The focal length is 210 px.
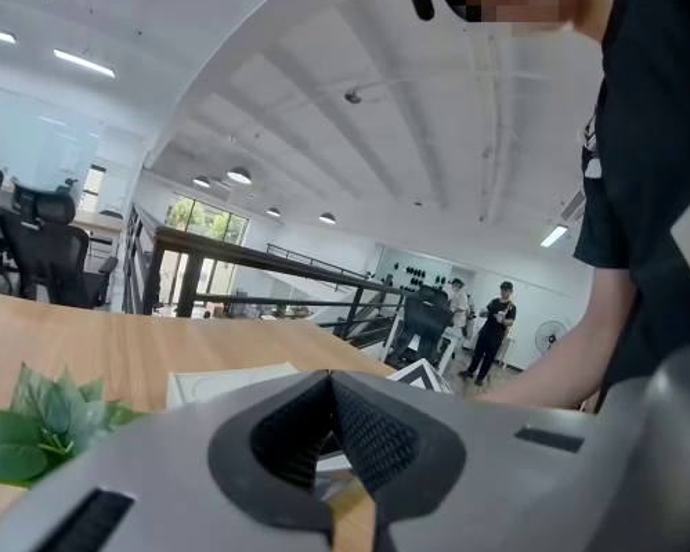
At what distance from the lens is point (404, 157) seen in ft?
13.737

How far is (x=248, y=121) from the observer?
3685mm

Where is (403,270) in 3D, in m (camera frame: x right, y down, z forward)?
(1.782, -0.165, 6.312)

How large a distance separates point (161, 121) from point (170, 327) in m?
5.273

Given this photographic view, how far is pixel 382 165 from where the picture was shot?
15.978 feet

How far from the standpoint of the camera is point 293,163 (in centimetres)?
540.2

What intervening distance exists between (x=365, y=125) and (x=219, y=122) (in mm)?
3505

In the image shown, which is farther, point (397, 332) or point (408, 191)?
point (408, 191)

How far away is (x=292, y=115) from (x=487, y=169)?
12.711ft

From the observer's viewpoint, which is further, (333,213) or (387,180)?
(333,213)

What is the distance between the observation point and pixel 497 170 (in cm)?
299.3

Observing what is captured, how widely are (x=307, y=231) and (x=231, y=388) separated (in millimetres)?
6802

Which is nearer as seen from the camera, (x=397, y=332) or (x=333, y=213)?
(x=397, y=332)

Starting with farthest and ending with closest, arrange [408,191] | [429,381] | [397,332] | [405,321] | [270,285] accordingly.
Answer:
[270,285] > [408,191] > [397,332] > [405,321] > [429,381]

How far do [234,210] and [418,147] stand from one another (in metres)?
5.608

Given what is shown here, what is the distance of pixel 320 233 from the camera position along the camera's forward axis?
6.771 meters

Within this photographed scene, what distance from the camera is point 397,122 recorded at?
3.198 metres

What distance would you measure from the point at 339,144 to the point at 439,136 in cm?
221.0

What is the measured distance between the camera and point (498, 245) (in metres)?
4.919

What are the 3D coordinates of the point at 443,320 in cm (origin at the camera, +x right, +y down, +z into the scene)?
(102.8, 46.4, 207.4)

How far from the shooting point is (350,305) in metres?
1.893

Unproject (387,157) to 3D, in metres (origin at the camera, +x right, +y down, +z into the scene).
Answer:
(1.030, -2.765, 4.433)

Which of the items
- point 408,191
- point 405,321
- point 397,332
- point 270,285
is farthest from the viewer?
point 270,285
